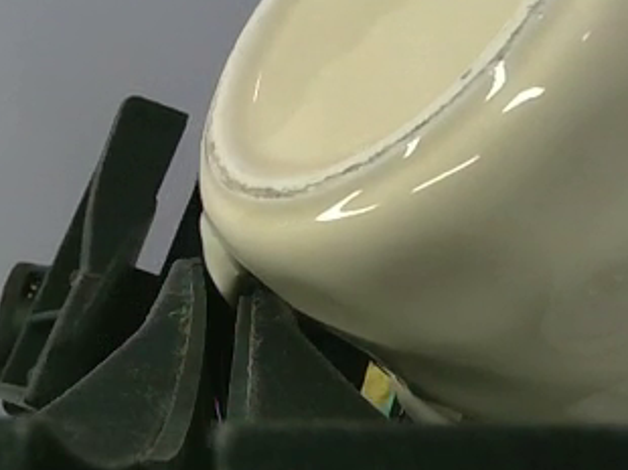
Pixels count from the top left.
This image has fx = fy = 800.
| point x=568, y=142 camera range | 9.1 centimeters |
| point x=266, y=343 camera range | 10.2 centimeters |
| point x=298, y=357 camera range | 9.8 centimeters |
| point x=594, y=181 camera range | 9.4 centimeters |
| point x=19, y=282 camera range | 31.2 centimeters |
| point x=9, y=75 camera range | 68.4 centimeters |
